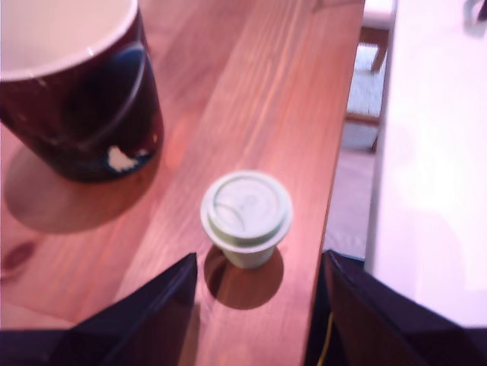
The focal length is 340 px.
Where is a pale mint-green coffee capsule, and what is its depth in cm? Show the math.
Pixel: (246, 215)
Endpoints: (207, 190), (281, 239)
Apparent size = √((281 − 207)² + (239 − 190)²) = 89 px
True size ≈ 3.6 cm
Distance = focal length × true size / apparent size = 340 × 3.6 / 89 = 13.8 cm
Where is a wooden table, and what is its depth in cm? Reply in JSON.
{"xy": [259, 91], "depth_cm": 22.5}
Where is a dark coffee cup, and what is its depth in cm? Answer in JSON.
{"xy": [77, 106], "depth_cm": 13.8}
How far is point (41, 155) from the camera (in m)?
0.166
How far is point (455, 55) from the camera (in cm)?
22.0
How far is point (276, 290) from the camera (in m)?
0.156
